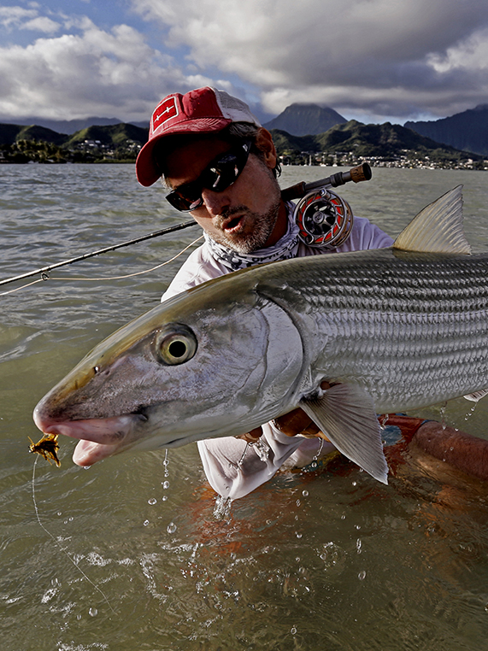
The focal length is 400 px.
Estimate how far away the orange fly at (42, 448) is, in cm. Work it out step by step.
Endpoints: (56, 434), (56, 465)
Physical size ~ 3.0 cm
Size in the image = 465 - 434 = 31 px
Depth = focal length * physical size / size in the image = 400 * 3.0 / 31 = 38.7 cm
